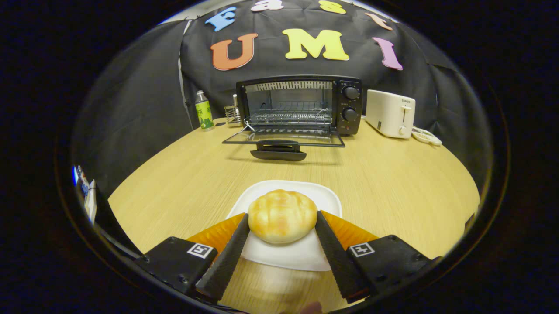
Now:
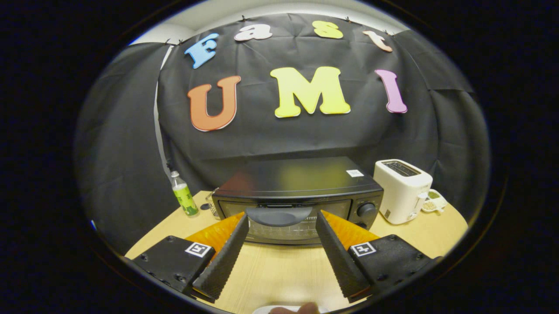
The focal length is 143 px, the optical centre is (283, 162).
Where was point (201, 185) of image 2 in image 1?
[217, 112]
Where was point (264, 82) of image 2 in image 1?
[277, 37]
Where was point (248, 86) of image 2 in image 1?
[263, 39]
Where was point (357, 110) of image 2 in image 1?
[355, 59]
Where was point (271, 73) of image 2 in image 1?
[283, 31]
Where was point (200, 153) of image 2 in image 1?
[219, 88]
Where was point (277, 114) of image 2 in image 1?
[287, 56]
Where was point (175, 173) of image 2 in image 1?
[200, 91]
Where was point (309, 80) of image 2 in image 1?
[314, 37]
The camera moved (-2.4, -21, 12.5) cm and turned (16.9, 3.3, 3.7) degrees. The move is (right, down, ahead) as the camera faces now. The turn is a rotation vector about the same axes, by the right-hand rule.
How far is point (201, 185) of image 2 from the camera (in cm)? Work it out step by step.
Same point in image 1: (217, 112)
Lens distortion: too large to triangulate
Estimated depth ≈ 68.4 cm
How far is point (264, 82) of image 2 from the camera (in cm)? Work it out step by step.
Same point in image 1: (277, 37)
Lens distortion: too large to triangulate
Estimated depth ≈ 56.7 cm
